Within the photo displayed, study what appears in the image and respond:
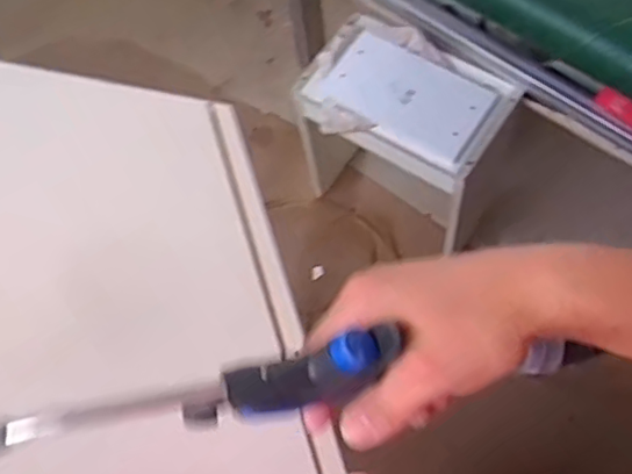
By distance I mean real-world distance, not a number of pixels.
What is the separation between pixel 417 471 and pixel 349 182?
2.452 feet

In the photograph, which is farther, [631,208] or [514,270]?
[631,208]

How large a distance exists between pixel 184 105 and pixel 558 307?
1.133 feet

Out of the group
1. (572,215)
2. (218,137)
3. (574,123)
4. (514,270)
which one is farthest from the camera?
(572,215)

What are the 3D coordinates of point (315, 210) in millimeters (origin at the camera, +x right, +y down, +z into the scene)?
(-1, -63, 1680)

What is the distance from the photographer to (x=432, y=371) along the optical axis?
297 millimetres

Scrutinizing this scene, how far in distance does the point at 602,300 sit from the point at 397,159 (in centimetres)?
105.8

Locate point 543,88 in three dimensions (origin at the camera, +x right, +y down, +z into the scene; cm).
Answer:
(44.4, -29.0, 133.6)

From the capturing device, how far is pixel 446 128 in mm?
1329

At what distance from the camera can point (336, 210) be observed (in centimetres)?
184.2

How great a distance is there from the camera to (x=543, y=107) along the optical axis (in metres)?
1.363

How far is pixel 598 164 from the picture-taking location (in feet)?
4.474

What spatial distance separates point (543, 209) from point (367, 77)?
1.657 feet

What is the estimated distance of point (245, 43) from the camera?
2347mm

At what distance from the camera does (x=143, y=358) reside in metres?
0.447

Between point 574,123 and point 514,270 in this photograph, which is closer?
point 514,270

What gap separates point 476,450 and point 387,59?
925 mm

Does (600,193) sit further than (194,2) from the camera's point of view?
No

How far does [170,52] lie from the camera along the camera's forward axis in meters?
1.903

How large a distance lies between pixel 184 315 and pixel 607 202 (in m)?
1.170

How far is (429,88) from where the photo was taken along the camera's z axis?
53.68 inches

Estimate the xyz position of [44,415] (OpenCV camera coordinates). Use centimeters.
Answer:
(-15.3, 10.1, 40.1)

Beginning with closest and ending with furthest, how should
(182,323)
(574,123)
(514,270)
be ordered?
(514,270) < (182,323) < (574,123)
